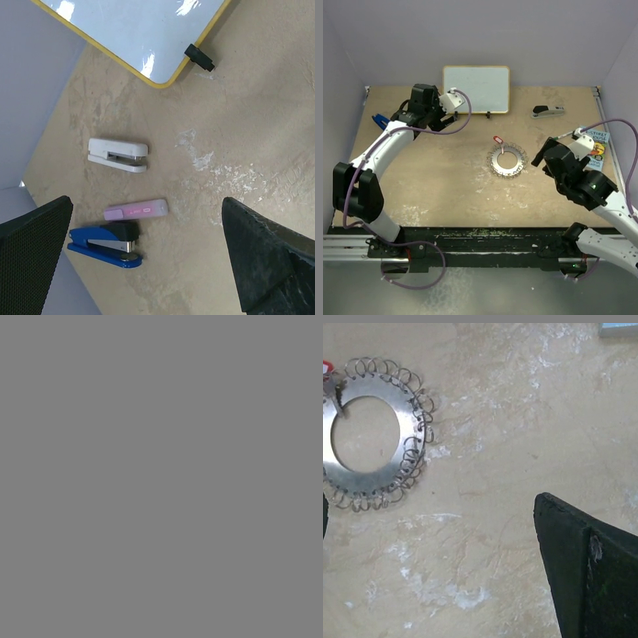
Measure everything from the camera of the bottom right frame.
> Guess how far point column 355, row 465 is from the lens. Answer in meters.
0.39 meters from the camera.
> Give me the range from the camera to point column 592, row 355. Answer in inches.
It's roughly 14 inches from the lens.
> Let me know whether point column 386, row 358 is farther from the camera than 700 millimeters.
Nope.
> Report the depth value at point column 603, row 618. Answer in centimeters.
Depth: 10 centimeters.
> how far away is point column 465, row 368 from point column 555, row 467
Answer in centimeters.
I'd say 13 centimeters.
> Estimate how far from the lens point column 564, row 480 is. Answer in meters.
0.35 meters, roughly.
